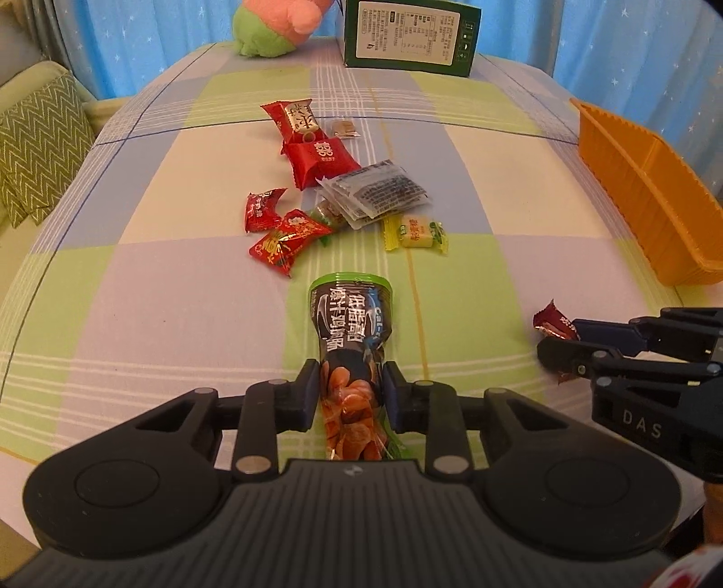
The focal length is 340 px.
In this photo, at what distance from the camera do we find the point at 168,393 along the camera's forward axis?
0.526 ft

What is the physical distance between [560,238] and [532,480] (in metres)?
0.256

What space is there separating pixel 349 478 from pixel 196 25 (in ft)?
3.684

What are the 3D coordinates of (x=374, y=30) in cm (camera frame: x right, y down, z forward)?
(3.2, -36.7, 38.4)

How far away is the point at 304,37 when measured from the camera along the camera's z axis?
430 mm

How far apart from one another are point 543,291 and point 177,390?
9.61 inches

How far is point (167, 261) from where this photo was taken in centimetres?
21.1

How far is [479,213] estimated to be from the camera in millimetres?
255

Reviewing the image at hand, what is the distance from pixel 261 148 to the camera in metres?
0.290

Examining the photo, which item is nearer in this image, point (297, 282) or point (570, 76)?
point (297, 282)

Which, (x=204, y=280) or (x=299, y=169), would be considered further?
(x=299, y=169)

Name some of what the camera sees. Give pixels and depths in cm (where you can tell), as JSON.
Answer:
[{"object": "plush toy", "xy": [275, 27], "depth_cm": 40.0}, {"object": "yellow candy", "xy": [413, 231], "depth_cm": 22.2}, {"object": "basket", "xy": [641, 190]}, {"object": "green box", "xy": [408, 33], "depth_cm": 38.9}]

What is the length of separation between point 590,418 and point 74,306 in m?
0.358

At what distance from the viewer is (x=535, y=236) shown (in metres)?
0.246

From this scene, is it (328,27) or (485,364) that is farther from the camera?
(328,27)

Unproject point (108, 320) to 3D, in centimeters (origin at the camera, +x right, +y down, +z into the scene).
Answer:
(-16.3, 2.3, 18.2)

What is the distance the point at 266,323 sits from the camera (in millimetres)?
190

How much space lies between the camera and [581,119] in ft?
0.991
